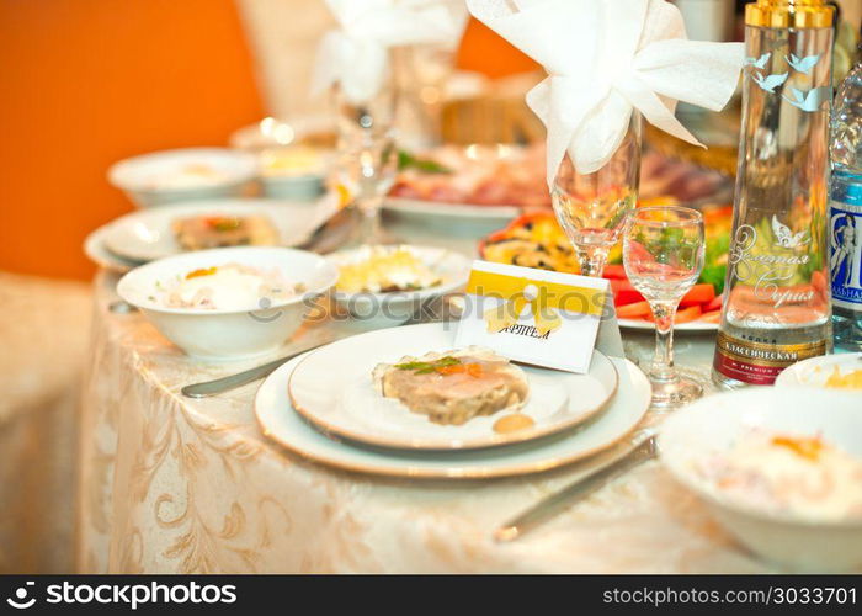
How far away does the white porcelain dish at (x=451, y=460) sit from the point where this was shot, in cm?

~81.3 cm

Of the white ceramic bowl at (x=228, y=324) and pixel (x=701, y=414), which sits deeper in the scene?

the white ceramic bowl at (x=228, y=324)

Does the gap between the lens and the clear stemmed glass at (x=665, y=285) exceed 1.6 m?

no

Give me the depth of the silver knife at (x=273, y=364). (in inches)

~38.0 in

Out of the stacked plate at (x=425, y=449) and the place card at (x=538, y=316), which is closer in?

the stacked plate

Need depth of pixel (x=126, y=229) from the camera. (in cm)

~129.6 cm

